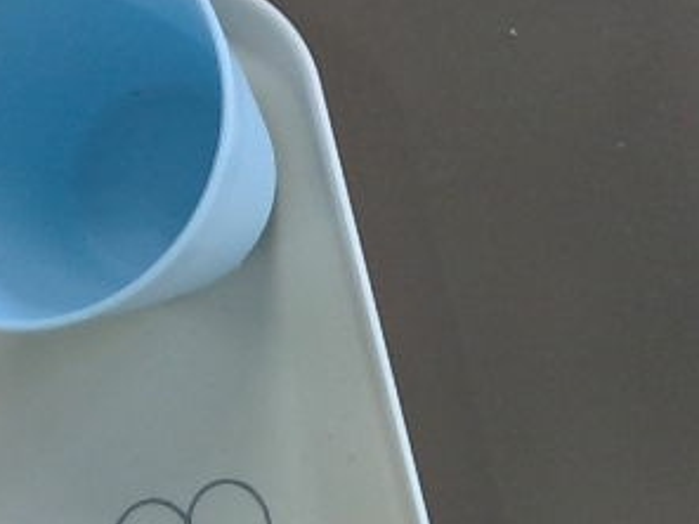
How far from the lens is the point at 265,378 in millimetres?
267

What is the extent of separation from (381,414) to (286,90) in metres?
0.082

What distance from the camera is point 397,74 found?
270 millimetres

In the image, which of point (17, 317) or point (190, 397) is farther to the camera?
point (190, 397)

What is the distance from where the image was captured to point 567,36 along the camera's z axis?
265 mm

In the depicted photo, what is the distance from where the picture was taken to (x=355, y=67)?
27.2 cm

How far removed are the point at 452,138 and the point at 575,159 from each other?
30 mm

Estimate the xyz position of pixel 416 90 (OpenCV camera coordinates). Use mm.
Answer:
(17, -42, 269)

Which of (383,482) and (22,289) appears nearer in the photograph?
(22,289)

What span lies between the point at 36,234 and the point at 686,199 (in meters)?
0.153

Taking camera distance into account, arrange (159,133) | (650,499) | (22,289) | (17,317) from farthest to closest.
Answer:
(159,133) → (650,499) → (22,289) → (17,317)

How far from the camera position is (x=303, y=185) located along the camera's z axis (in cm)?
26.8

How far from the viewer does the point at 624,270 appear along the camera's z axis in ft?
0.847

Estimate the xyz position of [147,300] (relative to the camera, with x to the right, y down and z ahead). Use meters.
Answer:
(-0.040, 0.008, 0.216)

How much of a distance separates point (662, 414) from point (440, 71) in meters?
0.098

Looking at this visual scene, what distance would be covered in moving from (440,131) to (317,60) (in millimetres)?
36

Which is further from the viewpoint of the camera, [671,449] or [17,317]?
[671,449]

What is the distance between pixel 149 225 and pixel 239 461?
6.2 cm

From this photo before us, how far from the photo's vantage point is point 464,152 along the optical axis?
266 mm

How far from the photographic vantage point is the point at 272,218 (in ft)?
0.884

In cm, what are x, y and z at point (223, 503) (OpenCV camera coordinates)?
(-3.1, 5.9, 26.5)

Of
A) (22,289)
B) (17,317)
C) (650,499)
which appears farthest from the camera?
(650,499)

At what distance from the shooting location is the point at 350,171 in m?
0.270
